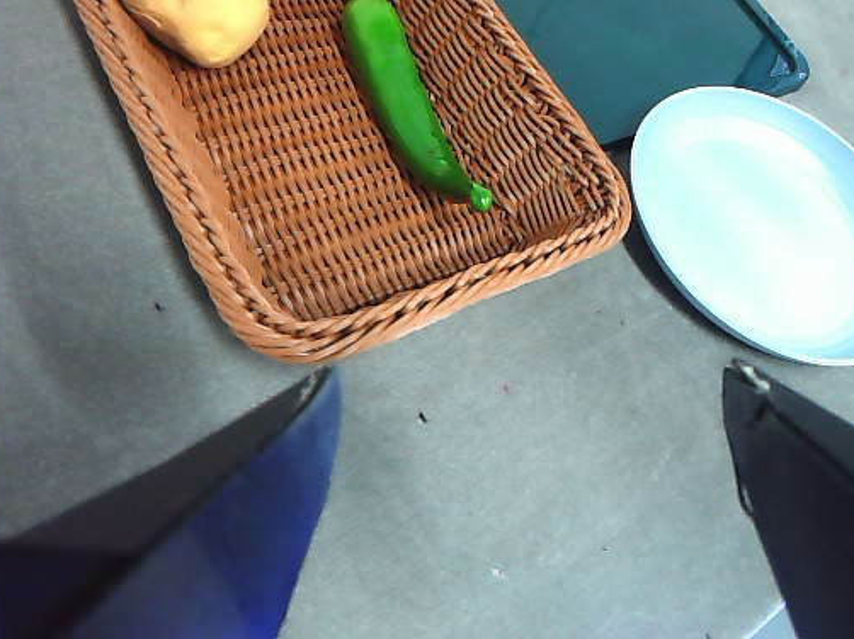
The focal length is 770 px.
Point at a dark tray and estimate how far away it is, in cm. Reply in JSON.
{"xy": [630, 26], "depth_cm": 55.0}
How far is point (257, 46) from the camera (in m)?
0.415
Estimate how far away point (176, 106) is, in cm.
35.2
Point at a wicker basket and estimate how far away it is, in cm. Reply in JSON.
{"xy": [324, 255], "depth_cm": 36.0}
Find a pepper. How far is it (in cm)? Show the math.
Pixel: (388, 73)
Edges: (376, 115), (426, 90)
Apparent span = √((426 − 376)² + (115 − 90)²) = 56 px
Real span ≈ 2.9 cm
Depth = focal length × real span / apparent span = 770 × 2.9 / 56 = 39.9 cm
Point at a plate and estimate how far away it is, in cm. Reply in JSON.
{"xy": [769, 221], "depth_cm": 49.0}
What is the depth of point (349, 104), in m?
0.415
